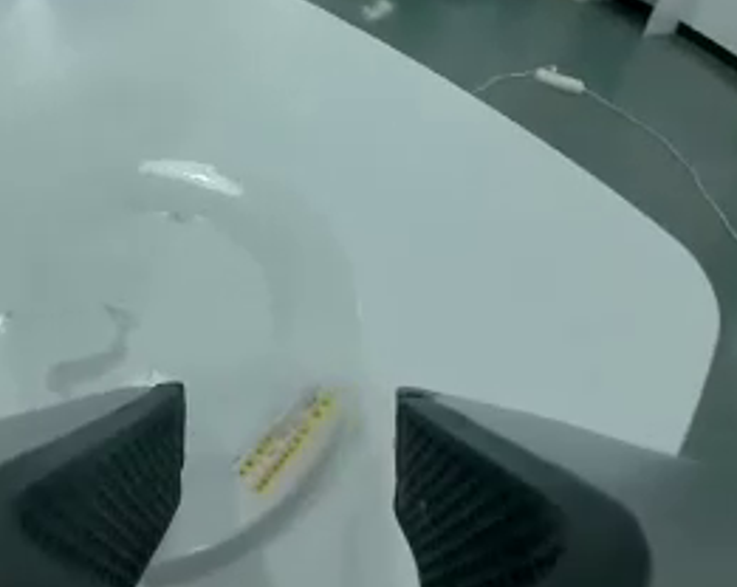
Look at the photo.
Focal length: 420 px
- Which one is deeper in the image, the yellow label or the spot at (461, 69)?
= spot at (461, 69)
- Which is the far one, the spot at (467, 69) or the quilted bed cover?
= Not in the image.
